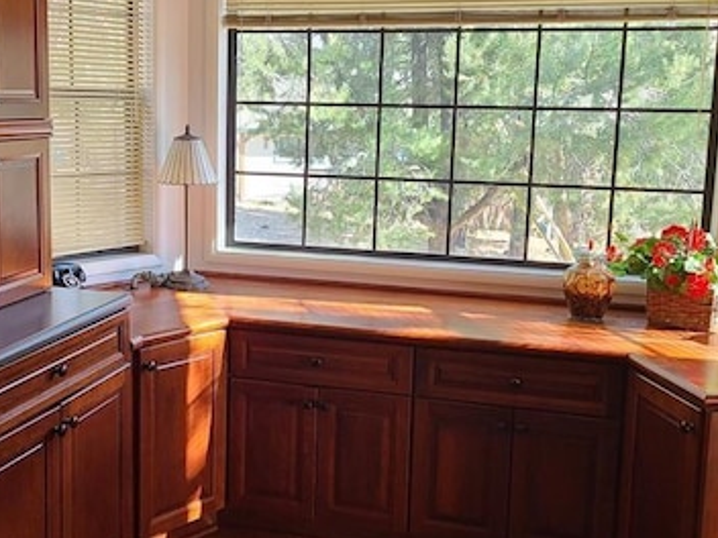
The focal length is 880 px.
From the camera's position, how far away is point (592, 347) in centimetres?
278

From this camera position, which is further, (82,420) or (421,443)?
(421,443)

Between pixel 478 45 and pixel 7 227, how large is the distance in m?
1.88

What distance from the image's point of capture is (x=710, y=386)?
2488mm

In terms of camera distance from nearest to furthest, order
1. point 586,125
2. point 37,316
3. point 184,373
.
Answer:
1. point 37,316
2. point 184,373
3. point 586,125

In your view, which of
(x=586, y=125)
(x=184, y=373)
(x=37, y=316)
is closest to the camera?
(x=37, y=316)

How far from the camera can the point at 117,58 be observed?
3.26m

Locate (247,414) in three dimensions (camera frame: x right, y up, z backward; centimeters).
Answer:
(-38, -50, -302)

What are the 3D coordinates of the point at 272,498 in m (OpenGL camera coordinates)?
(-0.30, -0.79, -3.05)

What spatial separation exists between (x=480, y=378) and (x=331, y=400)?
1.60ft

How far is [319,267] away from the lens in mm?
3539

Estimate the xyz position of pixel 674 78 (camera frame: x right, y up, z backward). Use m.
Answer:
(1.11, 0.68, -3.24)

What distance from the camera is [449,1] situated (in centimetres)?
329

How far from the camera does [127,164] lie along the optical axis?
3.38m

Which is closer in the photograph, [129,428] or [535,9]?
[129,428]

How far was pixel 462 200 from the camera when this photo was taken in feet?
11.4

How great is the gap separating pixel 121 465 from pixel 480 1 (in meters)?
2.07

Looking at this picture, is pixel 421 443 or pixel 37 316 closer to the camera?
pixel 37 316

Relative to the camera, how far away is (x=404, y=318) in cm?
301

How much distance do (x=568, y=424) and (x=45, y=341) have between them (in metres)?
1.59

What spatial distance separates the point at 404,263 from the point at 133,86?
1.27 m

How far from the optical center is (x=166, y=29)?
11.0 feet

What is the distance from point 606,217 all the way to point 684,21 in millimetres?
734
